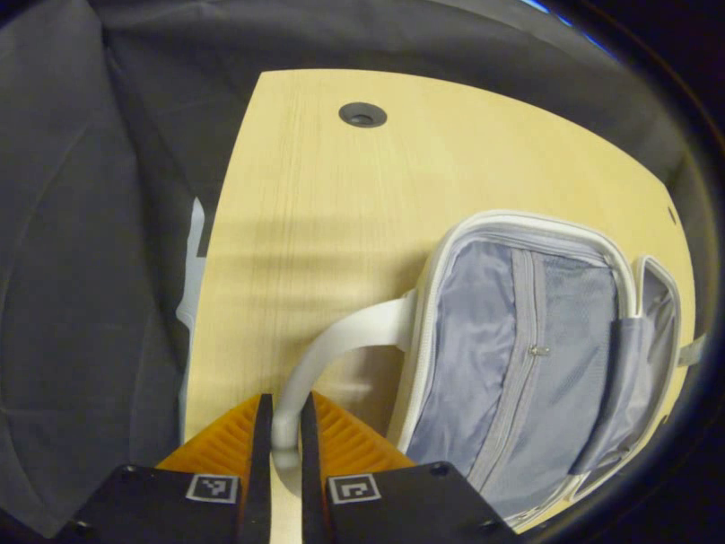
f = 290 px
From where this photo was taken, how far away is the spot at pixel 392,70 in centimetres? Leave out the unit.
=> 52.4
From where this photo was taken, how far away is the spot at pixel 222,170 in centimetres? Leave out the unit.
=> 86.0
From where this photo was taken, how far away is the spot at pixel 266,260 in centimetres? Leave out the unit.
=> 26.8
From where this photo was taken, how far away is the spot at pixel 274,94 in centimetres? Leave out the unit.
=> 35.5
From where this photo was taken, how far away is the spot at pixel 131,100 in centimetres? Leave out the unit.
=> 47.2
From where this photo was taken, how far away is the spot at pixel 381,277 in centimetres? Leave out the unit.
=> 27.9
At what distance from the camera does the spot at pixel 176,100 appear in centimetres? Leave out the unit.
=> 54.9
